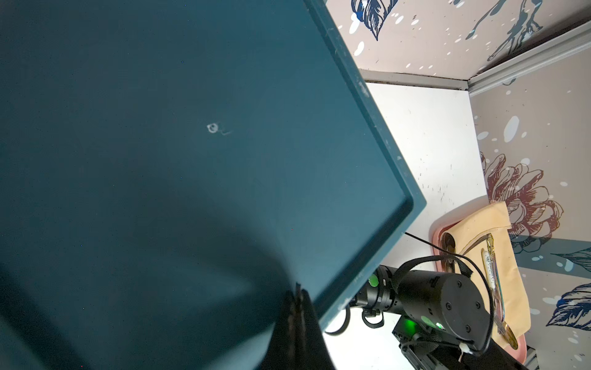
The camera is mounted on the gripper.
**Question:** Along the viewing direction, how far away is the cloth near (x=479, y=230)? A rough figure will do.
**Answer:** 51 centimeters

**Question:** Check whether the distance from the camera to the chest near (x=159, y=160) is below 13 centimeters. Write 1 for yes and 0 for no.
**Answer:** 1

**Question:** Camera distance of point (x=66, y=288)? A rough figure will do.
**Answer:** 7 centimeters

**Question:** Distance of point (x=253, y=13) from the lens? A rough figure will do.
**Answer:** 11 centimeters

